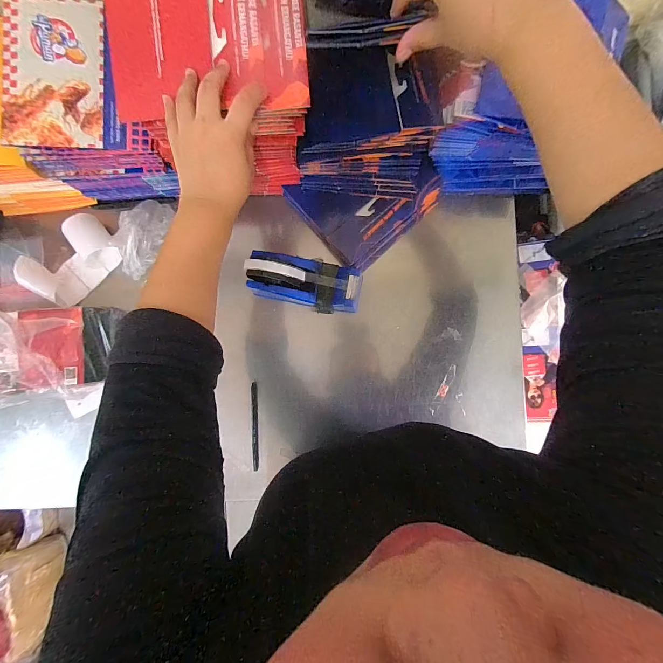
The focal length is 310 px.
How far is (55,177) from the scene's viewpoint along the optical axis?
0.418m

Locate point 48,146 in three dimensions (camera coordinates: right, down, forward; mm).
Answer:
(-330, -215, 363)

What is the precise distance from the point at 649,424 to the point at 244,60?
0.457 meters

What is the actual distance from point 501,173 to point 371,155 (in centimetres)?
18.3

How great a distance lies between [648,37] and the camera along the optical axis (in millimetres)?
416

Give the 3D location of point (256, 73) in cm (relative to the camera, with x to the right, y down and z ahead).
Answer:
(-7.6, -26.2, 31.6)

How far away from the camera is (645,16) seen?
410mm

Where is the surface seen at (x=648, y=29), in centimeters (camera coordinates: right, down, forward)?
(42.0, -40.0, 41.3)

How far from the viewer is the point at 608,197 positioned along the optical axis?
0.762ft

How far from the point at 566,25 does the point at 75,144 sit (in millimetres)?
484

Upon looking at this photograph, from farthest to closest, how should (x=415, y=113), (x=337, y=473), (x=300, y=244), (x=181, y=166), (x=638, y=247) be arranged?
(x=300, y=244)
(x=415, y=113)
(x=337, y=473)
(x=181, y=166)
(x=638, y=247)

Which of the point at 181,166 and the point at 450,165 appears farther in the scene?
the point at 450,165

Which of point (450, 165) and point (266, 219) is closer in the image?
point (450, 165)

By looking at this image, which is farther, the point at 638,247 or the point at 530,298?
the point at 530,298

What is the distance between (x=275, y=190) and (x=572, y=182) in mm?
366

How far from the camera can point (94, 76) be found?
36.0 centimetres

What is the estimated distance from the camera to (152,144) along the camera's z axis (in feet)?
1.221

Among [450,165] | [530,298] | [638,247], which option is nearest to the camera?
[638,247]

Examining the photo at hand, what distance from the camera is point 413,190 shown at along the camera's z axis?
1.426 feet

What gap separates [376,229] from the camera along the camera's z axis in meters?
0.436

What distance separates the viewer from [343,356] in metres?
0.951

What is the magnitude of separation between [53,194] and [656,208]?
27.51 inches

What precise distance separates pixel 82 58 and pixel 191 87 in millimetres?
179
